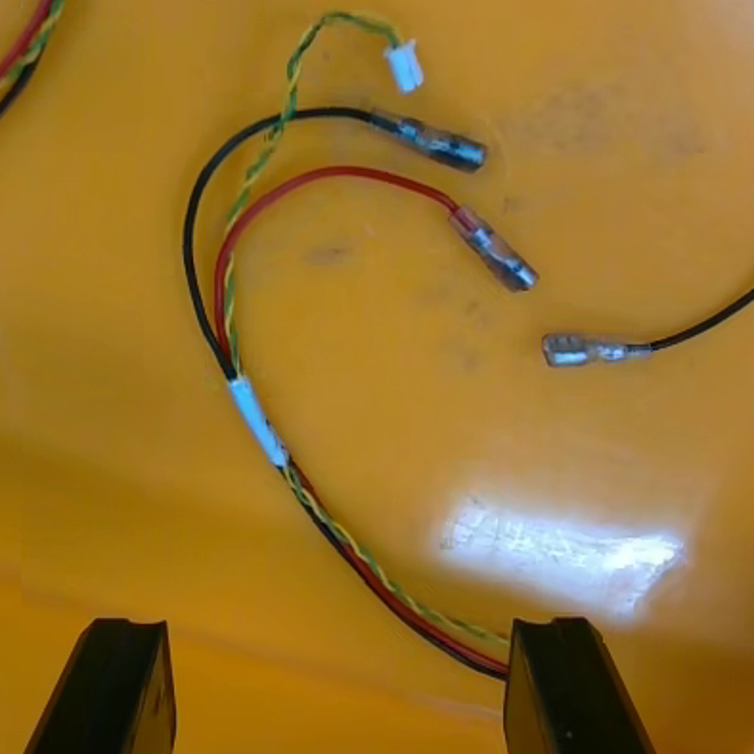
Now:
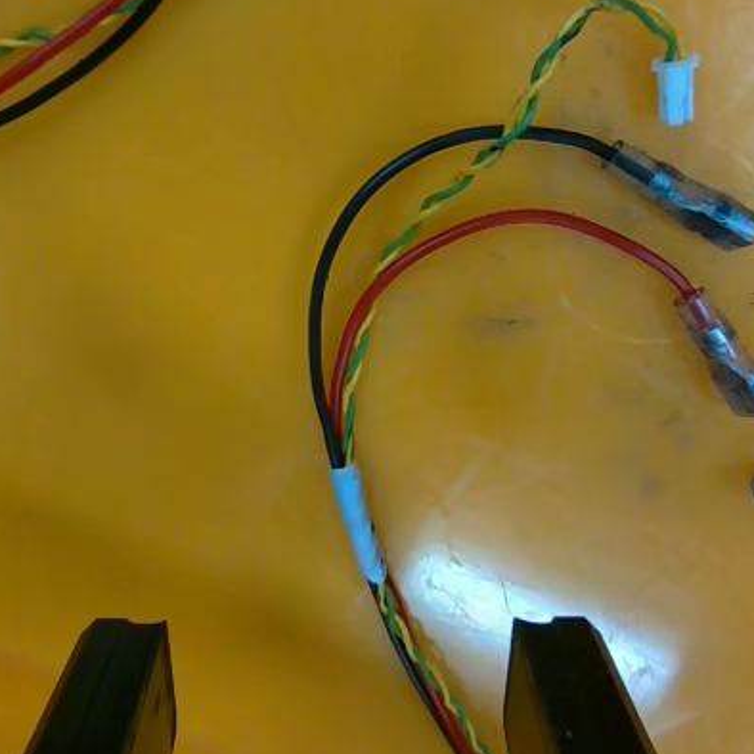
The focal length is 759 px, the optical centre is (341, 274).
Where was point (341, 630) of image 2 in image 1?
[268, 510]
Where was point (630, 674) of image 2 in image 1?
[494, 513]
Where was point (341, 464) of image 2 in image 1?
[234, 377]
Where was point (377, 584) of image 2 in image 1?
[282, 466]
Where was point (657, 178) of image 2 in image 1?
[405, 130]
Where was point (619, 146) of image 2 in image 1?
[374, 111]
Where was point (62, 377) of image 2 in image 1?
[20, 347]
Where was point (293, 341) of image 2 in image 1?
[182, 292]
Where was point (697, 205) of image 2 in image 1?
[436, 145]
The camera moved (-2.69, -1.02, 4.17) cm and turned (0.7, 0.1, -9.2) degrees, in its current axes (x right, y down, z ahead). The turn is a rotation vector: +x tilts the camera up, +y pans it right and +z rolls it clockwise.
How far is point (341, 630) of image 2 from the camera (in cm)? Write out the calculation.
Same point in image 1: (268, 510)
Lens distortion: small
With the camera's turn undone = (268, 510) rotated by (-0.7, -0.1, 9.2) degrees = (229, 505)
Disparity in y = 505 - 630 = -125 px
Pixels from centre = 505 - 274 = 231 px
Depth = (focal length * move down - pixels from centre * move ahead) / disparity = (759 * (-1.02) - 231 * 4.17) / (-125) = (-774.18 - 963.27) / (-125) = -1737.45 / (-125) = 13.9 cm
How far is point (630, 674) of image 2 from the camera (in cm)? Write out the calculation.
Same point in image 1: (494, 513)
Lens distortion: small
With the camera's turn undone = (494, 513) rotated by (-0.7, -0.1, 9.2) degrees = (452, 545)
Disparity in x = 452 - 630 = -178 px
Pixels from centre = 452 - 341 = 111 px
Depth = (focal length * move right - pixels from centre * move ahead) / disparity = (759 * (-2.69) - 111 * 4.17) / (-178) = (-2041.71 - 462.87) / (-178) = -2504.58 / (-178) = 14.1 cm
